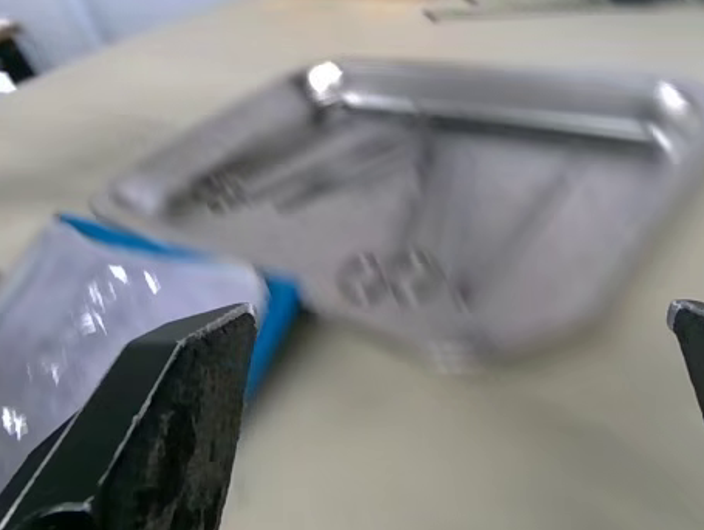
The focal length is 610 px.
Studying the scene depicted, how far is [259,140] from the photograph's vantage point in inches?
16.27

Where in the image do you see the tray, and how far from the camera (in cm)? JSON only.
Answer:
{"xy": [529, 227], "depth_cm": 26.0}

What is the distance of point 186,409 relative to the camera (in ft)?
0.238

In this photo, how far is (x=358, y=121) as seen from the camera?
16.73 inches

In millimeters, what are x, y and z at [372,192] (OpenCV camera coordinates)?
(11, -39, 332)

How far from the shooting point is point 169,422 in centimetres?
6.8

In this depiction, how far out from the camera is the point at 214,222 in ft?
1.169

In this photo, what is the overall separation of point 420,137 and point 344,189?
6.5cm

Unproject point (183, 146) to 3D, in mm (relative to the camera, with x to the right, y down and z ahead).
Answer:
(-108, -76, 403)

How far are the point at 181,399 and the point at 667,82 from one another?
28.9 centimetres

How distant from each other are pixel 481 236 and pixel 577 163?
0.228 feet

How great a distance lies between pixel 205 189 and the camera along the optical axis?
39.0 cm

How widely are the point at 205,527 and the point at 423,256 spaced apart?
0.202 metres

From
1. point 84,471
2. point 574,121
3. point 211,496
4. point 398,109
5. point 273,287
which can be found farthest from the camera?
point 398,109

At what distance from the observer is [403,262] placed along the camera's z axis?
0.270 metres

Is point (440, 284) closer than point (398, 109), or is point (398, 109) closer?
point (440, 284)

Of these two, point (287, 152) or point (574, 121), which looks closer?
point (574, 121)

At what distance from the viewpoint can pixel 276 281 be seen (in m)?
0.225

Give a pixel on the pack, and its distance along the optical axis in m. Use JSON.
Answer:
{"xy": [96, 320], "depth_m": 0.257}
